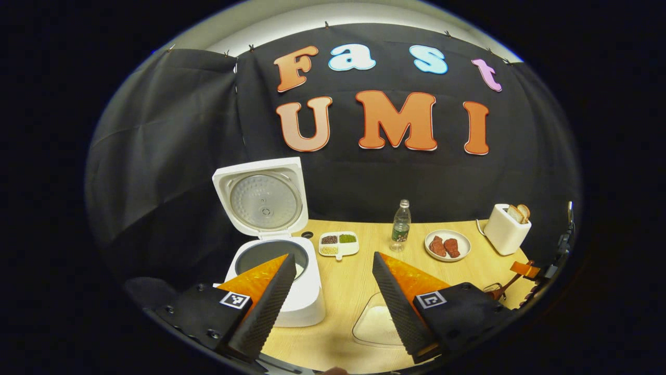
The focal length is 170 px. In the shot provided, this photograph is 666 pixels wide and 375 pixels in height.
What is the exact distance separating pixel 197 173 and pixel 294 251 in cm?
68.1

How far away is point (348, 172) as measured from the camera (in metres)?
0.837

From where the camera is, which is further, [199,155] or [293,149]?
[293,149]

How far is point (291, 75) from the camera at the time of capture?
722mm

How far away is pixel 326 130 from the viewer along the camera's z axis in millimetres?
796

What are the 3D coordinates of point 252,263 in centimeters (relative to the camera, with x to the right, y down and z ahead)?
(-24.7, 25.8, 42.6)

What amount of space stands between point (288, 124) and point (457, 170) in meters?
0.941

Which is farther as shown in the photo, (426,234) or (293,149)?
(293,149)

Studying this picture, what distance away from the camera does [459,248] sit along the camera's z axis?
49.2 cm

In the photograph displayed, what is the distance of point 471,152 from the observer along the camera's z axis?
1.922ft

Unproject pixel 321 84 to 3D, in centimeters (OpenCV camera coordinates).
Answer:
(-5.8, -62.2, 69.7)

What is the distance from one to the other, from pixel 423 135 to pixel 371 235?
0.576m

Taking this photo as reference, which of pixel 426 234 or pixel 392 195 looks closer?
pixel 426 234

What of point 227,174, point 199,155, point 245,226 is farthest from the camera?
point 199,155

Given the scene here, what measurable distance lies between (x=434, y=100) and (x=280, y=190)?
77.8 centimetres

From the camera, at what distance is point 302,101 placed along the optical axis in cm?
77.1

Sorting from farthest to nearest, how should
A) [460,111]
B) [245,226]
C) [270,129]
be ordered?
[270,129], [460,111], [245,226]

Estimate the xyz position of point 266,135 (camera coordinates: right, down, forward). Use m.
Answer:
(-0.424, -0.401, 0.958)

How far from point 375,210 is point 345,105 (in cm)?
62.7

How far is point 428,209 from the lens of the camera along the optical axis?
0.758 m

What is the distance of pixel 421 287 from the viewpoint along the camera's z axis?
7.8cm

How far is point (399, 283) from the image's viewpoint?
8.8 centimetres

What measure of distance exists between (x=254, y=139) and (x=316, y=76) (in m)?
0.606
